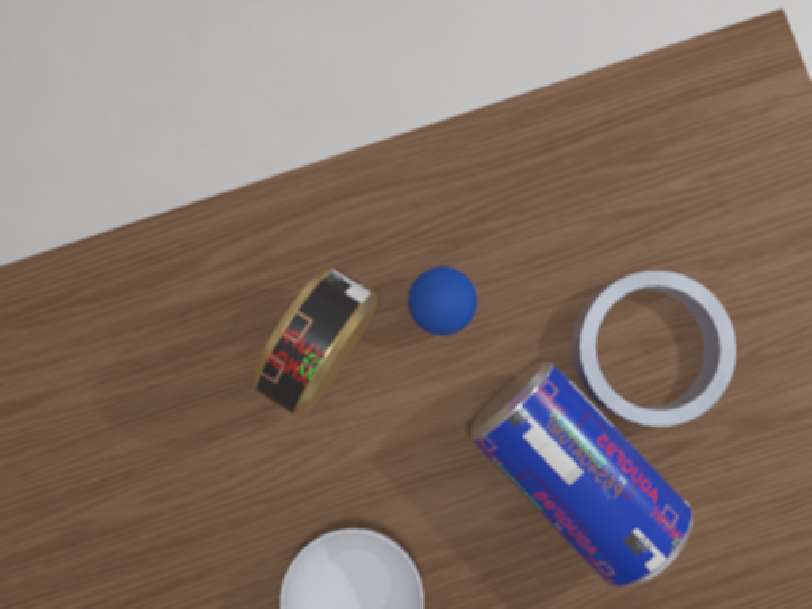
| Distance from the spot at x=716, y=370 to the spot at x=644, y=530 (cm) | 11.3 centimeters |
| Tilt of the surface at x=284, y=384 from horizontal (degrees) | 40 deg |
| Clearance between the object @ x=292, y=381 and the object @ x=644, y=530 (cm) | 8.6 centimeters |
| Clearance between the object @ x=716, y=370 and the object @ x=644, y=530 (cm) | 0.8 centimeters |
